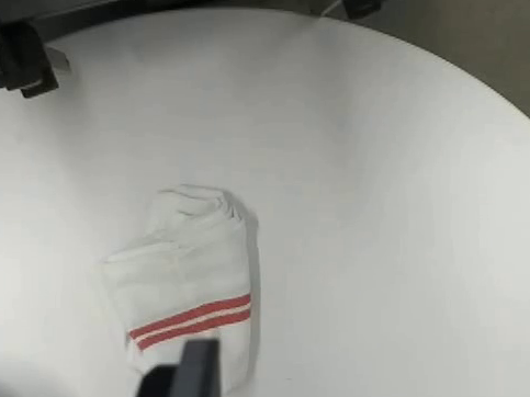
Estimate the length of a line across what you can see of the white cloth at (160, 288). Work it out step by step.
Actual size ≈ 13.5 cm
Endpoints: (105, 288), (250, 288)
Apparent size = 250 - 105 = 145 px
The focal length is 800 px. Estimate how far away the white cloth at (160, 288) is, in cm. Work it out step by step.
Distance from the camera = focal length * actual size / apparent size = 800 * 13.5 / 145 = 74.5 cm
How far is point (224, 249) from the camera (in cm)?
74.7
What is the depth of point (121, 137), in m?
0.734
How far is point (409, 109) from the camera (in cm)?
75.1
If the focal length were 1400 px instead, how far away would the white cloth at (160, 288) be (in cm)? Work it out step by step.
Distance from the camera = focal length * actual size / apparent size = 1400 * 13.5 / 145 = 130.3 cm
